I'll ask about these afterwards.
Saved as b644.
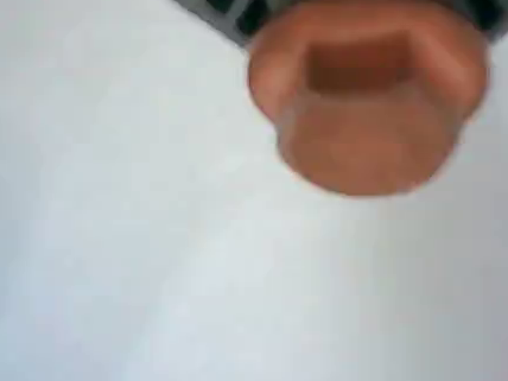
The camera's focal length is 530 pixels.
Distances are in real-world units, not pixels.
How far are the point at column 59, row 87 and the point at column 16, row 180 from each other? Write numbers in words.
four centimetres
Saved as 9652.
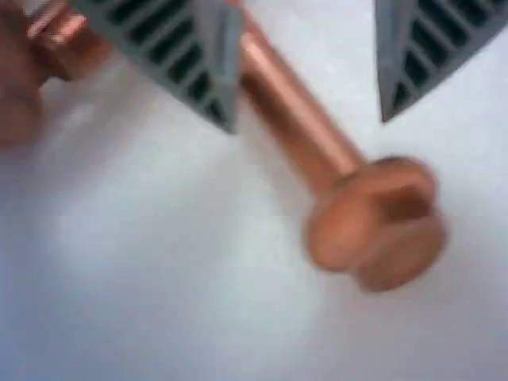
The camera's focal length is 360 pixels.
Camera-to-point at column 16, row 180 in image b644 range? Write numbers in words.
seventeen centimetres
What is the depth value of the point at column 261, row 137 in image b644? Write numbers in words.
seventeen centimetres
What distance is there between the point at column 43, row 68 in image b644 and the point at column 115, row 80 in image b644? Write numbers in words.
two centimetres
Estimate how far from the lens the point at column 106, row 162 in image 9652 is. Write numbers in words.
fifteen centimetres
